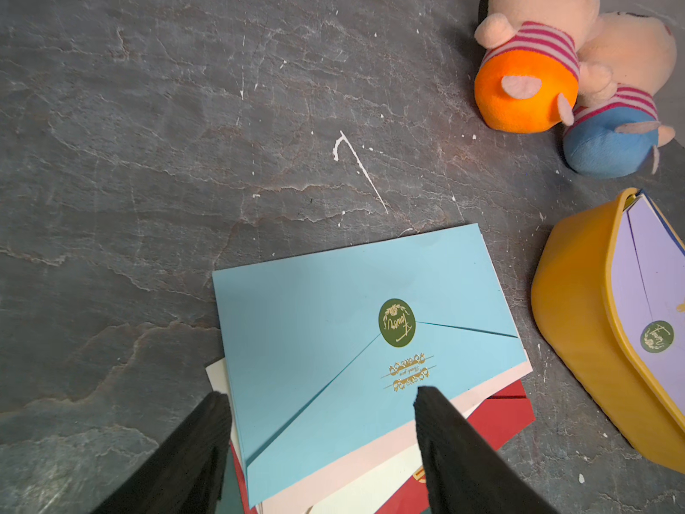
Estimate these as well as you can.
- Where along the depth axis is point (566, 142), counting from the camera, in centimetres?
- 35.3 centimetres
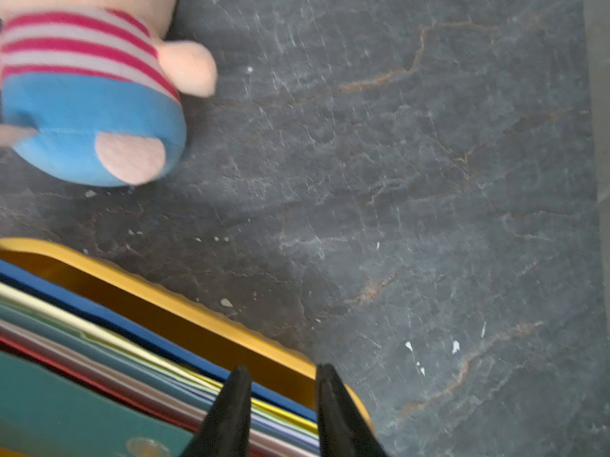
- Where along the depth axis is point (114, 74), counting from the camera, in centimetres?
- 11.5 centimetres
